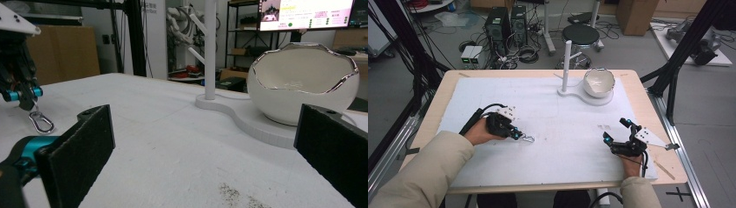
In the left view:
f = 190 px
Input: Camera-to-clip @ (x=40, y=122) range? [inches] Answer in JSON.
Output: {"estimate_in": 12.0}
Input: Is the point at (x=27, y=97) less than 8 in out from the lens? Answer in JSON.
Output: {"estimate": false}
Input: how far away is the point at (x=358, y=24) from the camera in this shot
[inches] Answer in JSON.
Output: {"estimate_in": 50.2}
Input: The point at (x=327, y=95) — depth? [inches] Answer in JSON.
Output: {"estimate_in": 8.4}
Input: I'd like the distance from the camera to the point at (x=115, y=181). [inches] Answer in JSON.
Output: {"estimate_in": 7.4}
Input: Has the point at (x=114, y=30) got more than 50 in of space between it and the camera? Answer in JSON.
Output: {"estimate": true}
